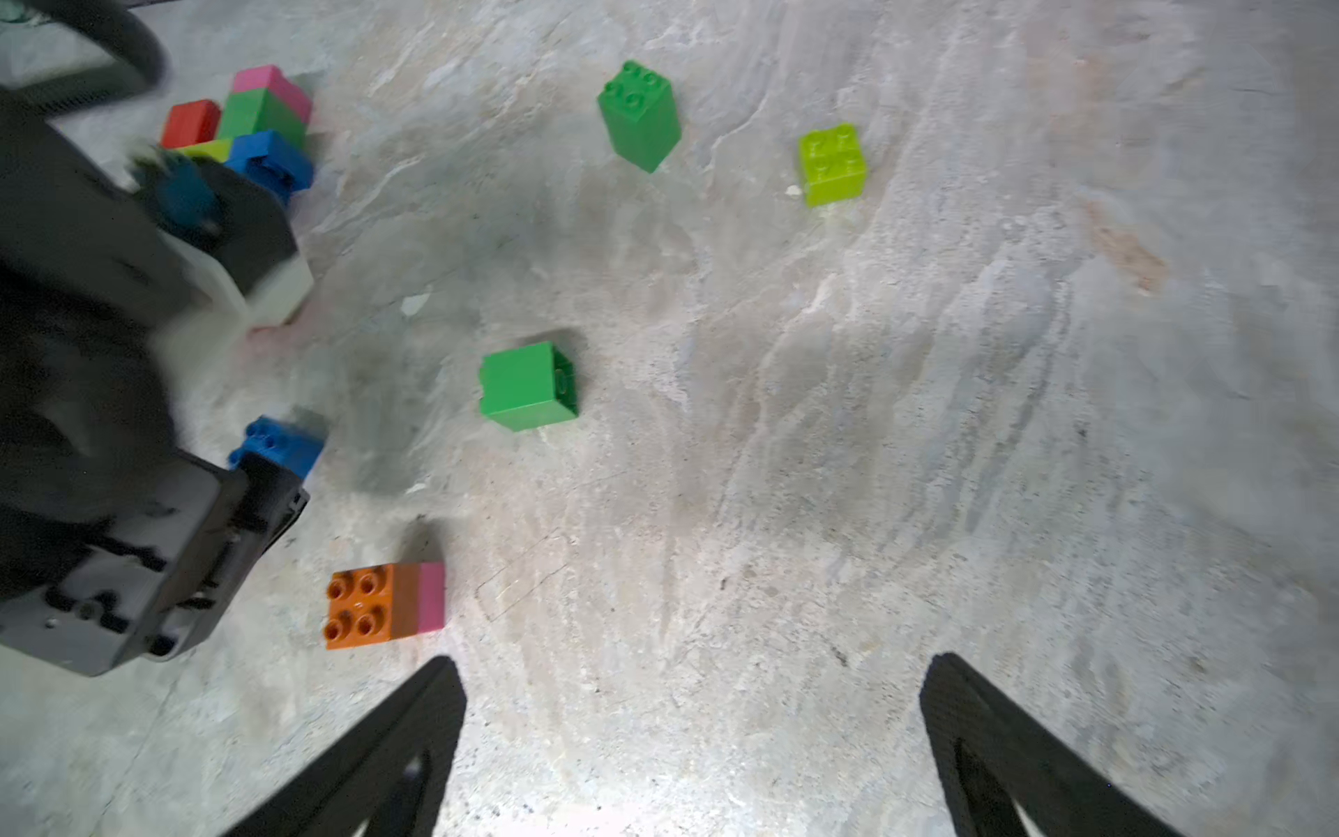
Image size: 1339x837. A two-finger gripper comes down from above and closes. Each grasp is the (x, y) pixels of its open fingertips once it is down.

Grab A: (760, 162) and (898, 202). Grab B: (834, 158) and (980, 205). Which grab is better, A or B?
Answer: A

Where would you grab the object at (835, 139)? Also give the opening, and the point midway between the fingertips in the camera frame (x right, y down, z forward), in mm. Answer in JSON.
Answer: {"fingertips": [[782, 183], [875, 164]], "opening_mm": 55, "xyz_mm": [87, -133, 280]}

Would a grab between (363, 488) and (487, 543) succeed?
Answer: No

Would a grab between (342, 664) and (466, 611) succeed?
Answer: Yes

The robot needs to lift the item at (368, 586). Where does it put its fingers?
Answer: [[394, 674], [407, 536]]

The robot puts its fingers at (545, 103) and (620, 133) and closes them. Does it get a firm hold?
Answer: No

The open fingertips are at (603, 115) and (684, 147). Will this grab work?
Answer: Yes

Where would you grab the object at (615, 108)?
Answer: [[617, 171], [679, 97]]

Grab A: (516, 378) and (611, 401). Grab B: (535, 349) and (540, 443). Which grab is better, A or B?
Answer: B

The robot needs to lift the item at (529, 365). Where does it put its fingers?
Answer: [[534, 339], [541, 454]]

